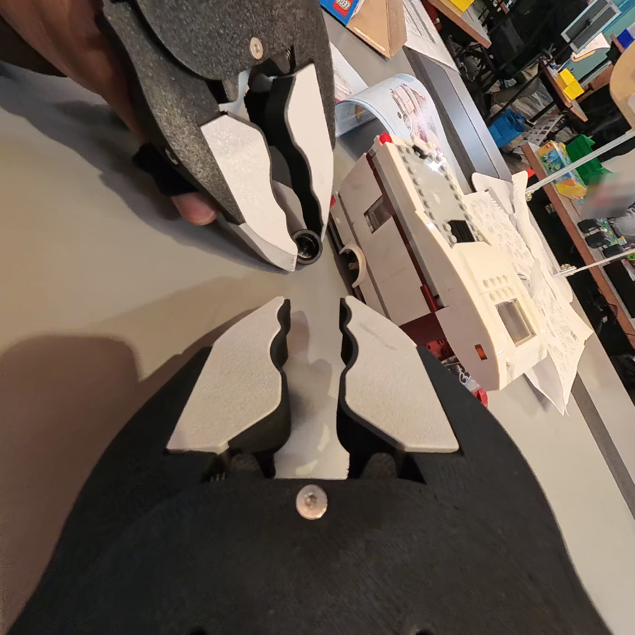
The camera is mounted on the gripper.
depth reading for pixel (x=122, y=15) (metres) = 0.076
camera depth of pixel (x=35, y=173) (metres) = 0.132
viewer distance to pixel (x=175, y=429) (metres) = 0.067
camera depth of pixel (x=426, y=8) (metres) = 2.006
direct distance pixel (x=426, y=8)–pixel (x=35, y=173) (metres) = 3.086
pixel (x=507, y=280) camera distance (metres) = 0.160
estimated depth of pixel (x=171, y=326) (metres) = 0.139
